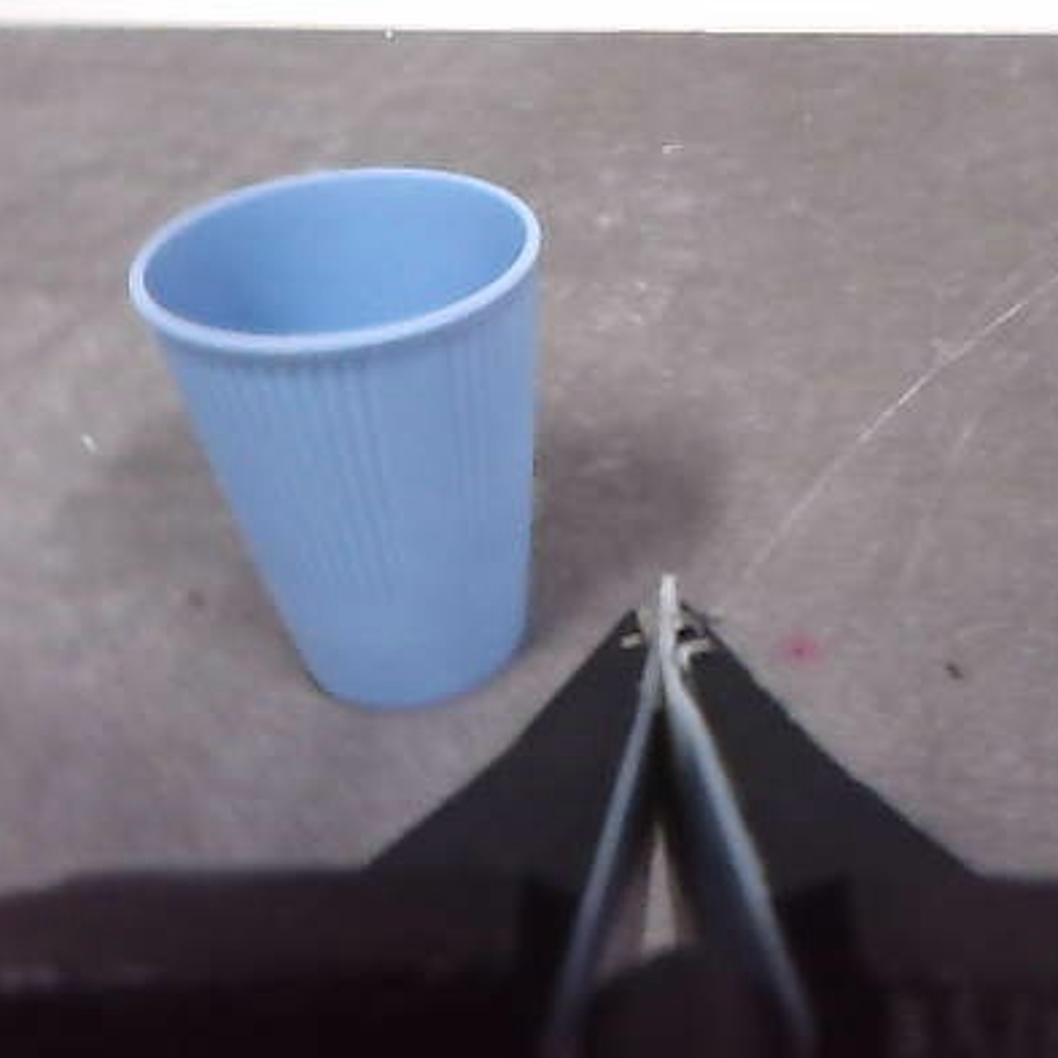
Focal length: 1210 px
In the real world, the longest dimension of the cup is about 12.3 centimeters.
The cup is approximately 7.0 centimeters in width.
